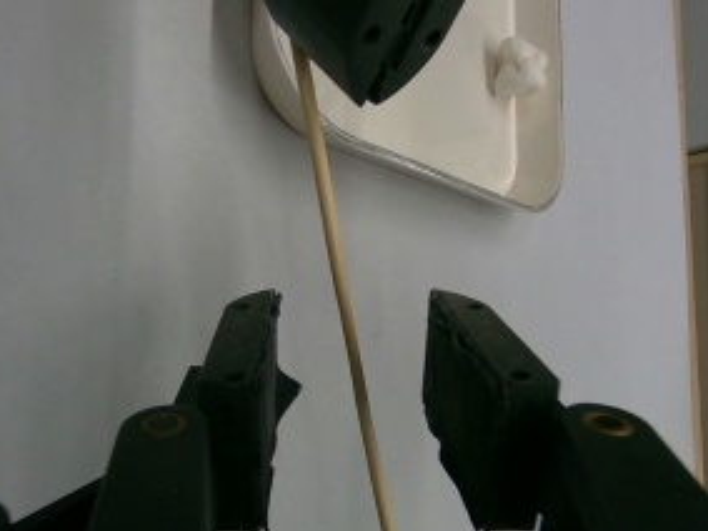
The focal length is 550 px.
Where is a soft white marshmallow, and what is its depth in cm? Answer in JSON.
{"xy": [524, 58], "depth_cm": 21.3}
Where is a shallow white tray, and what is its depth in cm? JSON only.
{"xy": [471, 141], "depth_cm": 21.0}
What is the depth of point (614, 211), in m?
0.30
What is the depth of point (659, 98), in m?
0.36
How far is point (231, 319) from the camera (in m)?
0.09
